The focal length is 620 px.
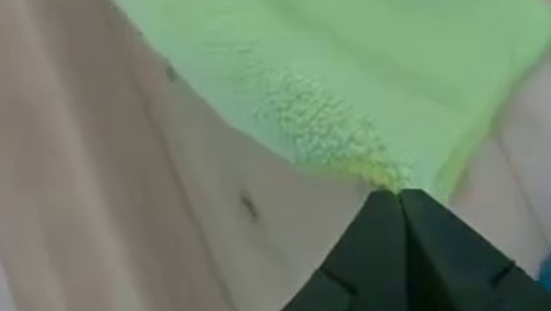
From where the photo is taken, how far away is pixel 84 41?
299mm

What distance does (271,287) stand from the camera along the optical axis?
27.6 cm

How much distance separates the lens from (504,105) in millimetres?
315

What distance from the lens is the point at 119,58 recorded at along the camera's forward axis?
29.8cm

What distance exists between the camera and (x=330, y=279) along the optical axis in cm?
7.3

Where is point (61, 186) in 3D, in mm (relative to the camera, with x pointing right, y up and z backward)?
(-91, -13, -278)

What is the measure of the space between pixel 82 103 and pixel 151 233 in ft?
0.223

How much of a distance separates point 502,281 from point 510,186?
0.818 ft

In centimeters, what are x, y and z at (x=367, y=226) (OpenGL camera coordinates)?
(1.3, -1.0, -9.0)

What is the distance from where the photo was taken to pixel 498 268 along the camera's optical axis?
2.92 inches

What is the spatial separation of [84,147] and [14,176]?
3.1 centimetres

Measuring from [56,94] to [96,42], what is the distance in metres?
0.031

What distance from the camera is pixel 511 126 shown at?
31.3 cm

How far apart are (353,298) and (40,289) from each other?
0.739 ft

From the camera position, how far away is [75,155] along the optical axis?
0.927 ft

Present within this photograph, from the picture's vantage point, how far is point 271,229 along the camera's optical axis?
283 mm

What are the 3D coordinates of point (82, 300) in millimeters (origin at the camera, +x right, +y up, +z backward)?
(-78, -59, -265)
